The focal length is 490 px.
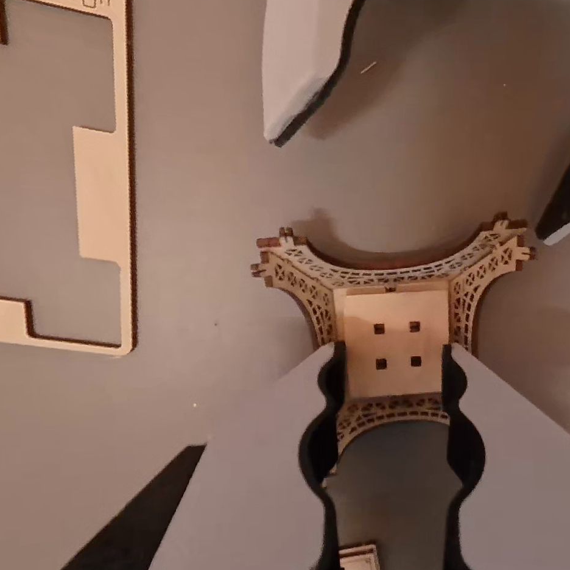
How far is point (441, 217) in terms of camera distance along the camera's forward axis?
15.2cm

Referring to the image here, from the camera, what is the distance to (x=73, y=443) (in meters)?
0.172

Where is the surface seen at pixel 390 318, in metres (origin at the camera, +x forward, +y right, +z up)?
(0.145, 0.033, -0.011)

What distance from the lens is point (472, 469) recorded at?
3.61 inches

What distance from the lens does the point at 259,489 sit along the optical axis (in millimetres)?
82

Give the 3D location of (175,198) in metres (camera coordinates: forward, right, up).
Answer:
(0.159, -0.028, 0.021)

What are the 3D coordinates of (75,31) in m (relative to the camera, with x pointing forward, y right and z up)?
(0.155, -0.048, 0.058)

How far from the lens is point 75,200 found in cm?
16.1

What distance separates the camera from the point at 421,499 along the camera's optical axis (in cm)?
16.5

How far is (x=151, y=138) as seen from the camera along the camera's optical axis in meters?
0.157

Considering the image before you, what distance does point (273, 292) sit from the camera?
160 mm

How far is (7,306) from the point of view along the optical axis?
0.164 metres
